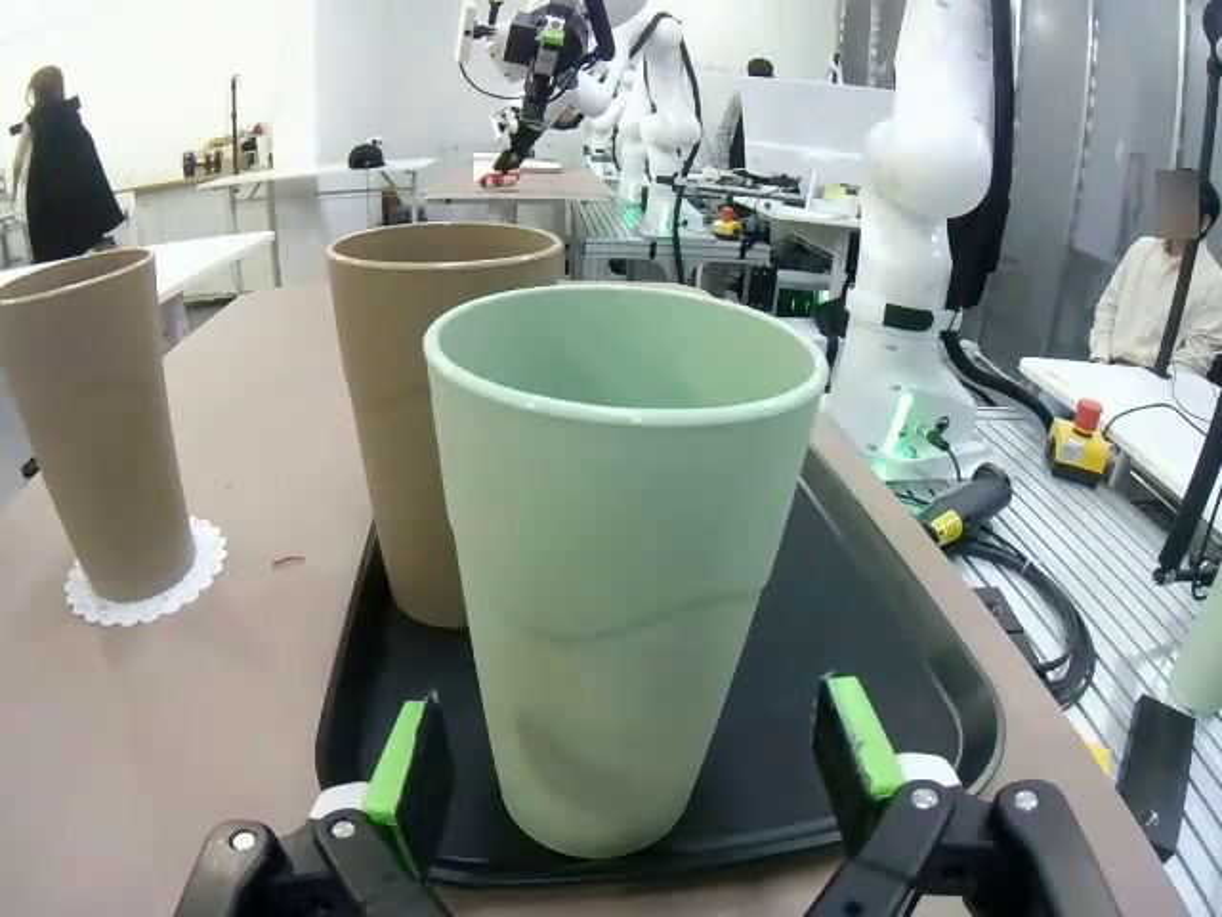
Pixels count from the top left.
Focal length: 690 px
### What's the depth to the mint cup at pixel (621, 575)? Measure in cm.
Approx. 12.9 centimetres.

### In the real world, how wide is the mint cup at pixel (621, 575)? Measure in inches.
Approx. 2.8 inches.

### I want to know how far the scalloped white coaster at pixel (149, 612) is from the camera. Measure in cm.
Approx. 27.4 centimetres.

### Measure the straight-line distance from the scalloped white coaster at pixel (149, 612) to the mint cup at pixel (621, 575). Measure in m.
Approx. 0.271 metres.

